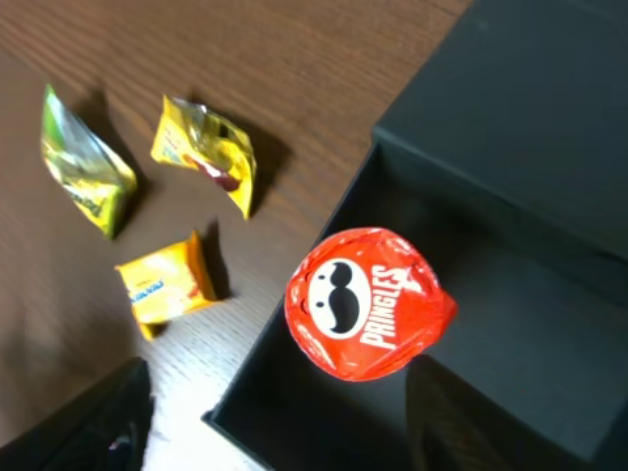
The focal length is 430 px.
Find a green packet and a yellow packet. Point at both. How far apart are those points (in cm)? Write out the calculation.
Green packet: pixel (88, 169), depth ~ 33.5 cm
Yellow packet: pixel (202, 144), depth ~ 30.9 cm
Offset across the image ~ 9.6 cm
Depth offset = 33.5 - 30.9 = 2.6 cm
Distance = sqrt(offset across the image**2 + depth offset**2) = sqrt(9.6**2 + 2.6**2) = 9.9 cm
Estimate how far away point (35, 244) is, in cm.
36.7
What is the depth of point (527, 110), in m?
0.24
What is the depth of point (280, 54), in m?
0.33
